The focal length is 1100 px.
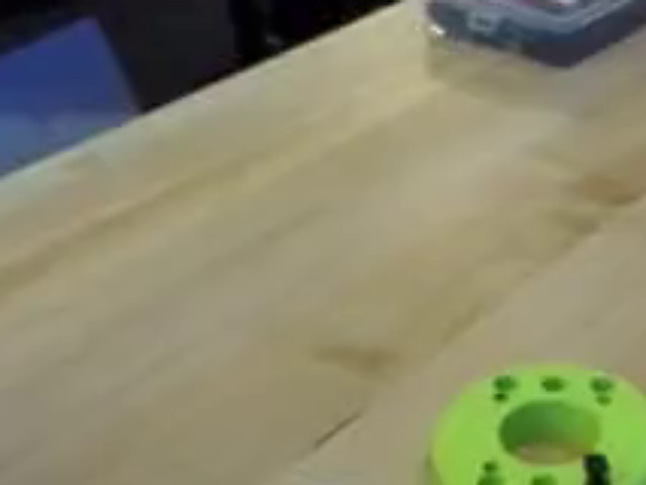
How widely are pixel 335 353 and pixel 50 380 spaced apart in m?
0.122

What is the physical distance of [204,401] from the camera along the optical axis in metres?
0.482

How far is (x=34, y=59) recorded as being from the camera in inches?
68.51

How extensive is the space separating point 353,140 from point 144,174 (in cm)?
12.0

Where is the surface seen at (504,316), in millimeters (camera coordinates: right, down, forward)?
(83, 33, 503)

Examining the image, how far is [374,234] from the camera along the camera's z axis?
22.99 inches

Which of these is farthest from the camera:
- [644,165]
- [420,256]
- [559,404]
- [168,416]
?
[644,165]

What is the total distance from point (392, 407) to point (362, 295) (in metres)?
0.088

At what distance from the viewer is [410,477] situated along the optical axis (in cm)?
42.0

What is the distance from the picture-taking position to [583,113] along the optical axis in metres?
0.679

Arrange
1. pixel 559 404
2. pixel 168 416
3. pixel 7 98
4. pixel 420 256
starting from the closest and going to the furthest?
pixel 559 404
pixel 168 416
pixel 420 256
pixel 7 98

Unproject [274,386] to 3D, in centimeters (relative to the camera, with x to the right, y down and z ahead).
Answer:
(-2.0, 6.2, 48.3)

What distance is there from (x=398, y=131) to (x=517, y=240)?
150mm

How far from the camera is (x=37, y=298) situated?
22.62 inches

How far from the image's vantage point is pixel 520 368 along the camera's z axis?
0.469 meters

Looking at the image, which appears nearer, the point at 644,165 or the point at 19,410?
the point at 19,410

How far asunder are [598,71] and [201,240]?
0.297 meters

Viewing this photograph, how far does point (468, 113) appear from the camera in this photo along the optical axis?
27.48 inches

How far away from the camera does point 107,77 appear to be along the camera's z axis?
182.3cm

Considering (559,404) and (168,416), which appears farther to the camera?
(168,416)

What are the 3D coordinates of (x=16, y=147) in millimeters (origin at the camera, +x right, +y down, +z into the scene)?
(-417, -128, 1723)

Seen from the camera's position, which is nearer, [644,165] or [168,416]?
[168,416]

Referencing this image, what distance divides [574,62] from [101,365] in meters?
0.390
